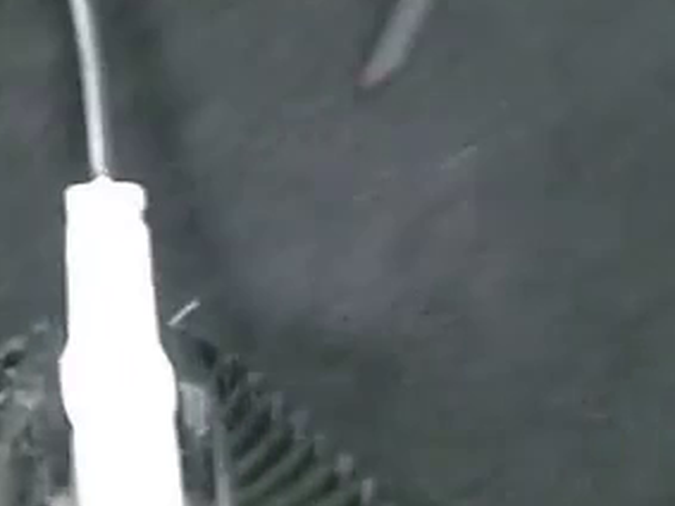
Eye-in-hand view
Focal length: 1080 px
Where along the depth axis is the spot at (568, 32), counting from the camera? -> Close to 0.144 meters.
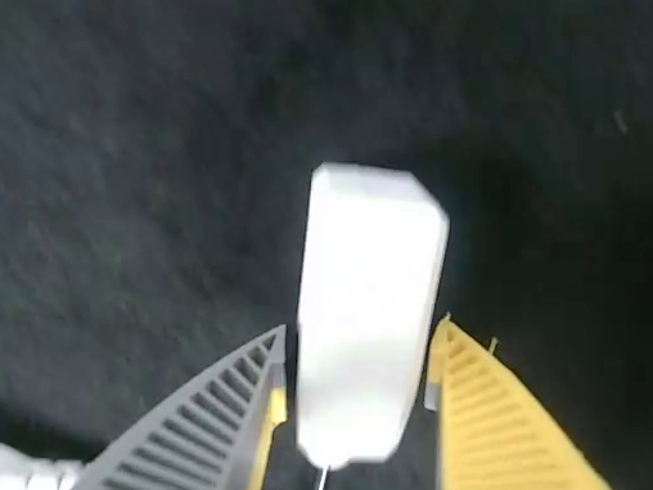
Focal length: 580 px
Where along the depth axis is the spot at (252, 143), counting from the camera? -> Close to 0.122 meters.
